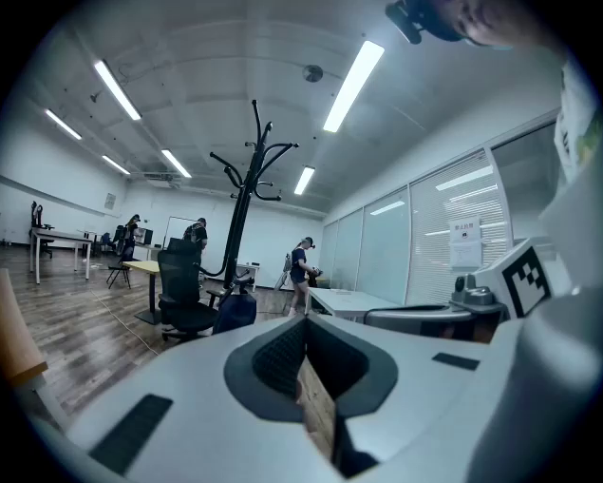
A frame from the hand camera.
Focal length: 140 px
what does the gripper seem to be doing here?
maybe holding a flat brownish piece
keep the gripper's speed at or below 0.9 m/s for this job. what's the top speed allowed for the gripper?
0.9 m/s
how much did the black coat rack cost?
can't tell from the photo
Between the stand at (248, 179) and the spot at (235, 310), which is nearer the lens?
The spot at (235, 310).
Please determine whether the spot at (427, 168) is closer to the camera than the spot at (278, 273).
Yes.
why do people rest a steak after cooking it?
resting helps the meat hold on to more of its juices when you slice it.
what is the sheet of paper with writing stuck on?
the glass partition on the right
